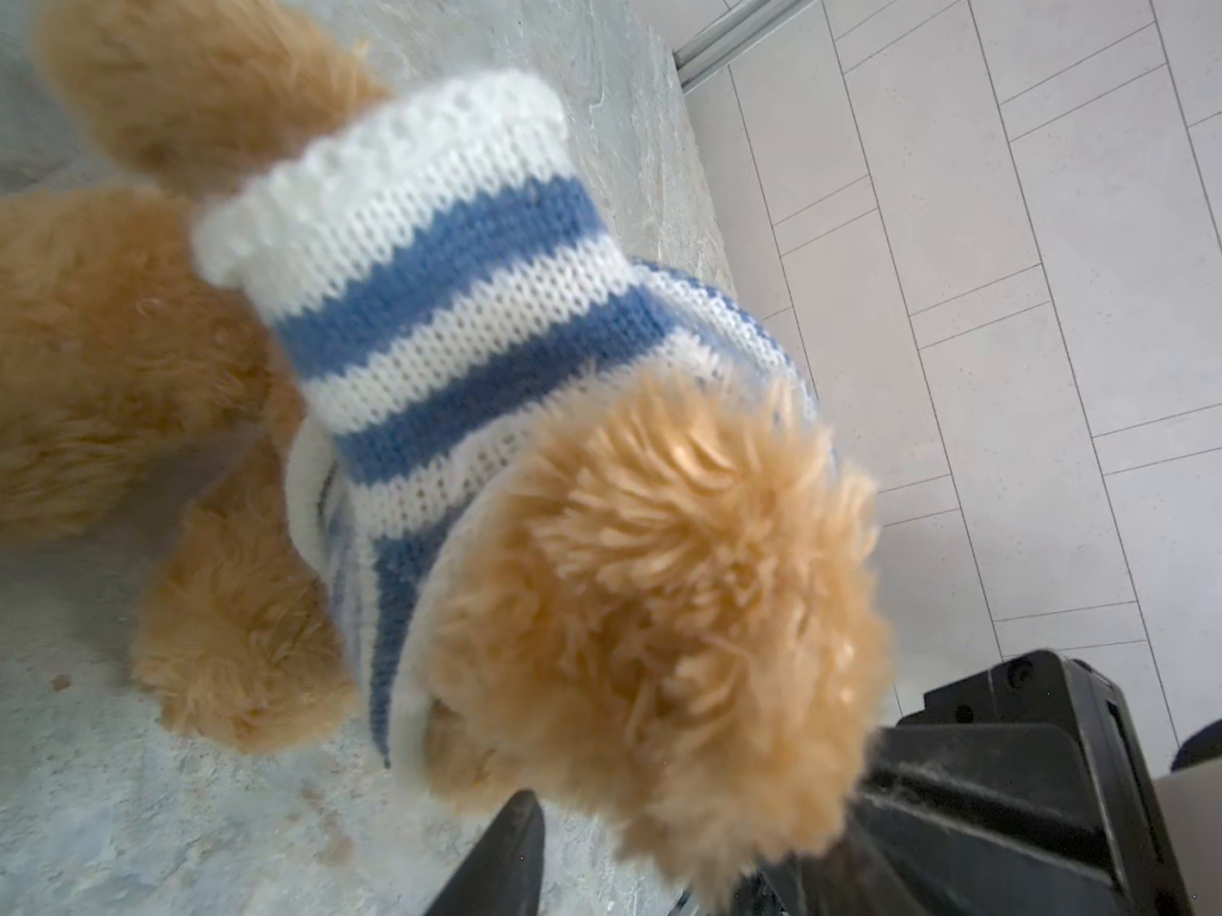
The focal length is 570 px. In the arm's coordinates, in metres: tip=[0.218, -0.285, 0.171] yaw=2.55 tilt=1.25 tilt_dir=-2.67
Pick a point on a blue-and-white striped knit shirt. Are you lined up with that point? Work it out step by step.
Blue-and-white striped knit shirt: pixel (437, 276)
Spot straight below the gripper: (215, 833)
Gap right in the picture ≈ -0.058 m (measured parallel to the ground, though from here the point appears right of the landing spot)
Gap up in the picture ≈ 0.066 m
Picture right, in the arm's axes = (cos(yaw), sin(yaw)) = (cos(2.55), sin(2.55)) = (-0.830, 0.558)
Picture up, in the arm's axes = (-sin(yaw), cos(yaw)) = (-0.558, -0.830)
Move = gap right × picture right + gap up × picture up = -0.058 × (-0.830, 0.558) + 0.066 × (-0.558, -0.830) = (0.011, -0.087) m
New position = tip + move = (0.218, -0.285) + (0.011, -0.087) = (0.229, -0.372) m
Length of the move = √(0.011² + (-0.087)²) = 0.088 m
Lined up (within 0.02 m)? 0.088 ≥ 0.02, so no
